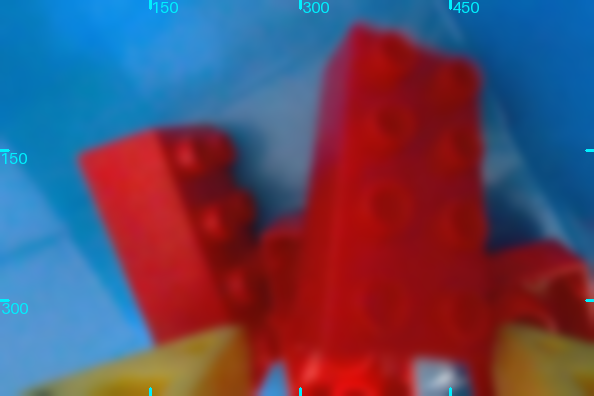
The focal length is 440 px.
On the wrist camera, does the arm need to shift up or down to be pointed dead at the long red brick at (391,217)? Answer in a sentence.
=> As shown by the wrist cam, the gripper reaches the long red brick at (391,217) in aim by moving up.
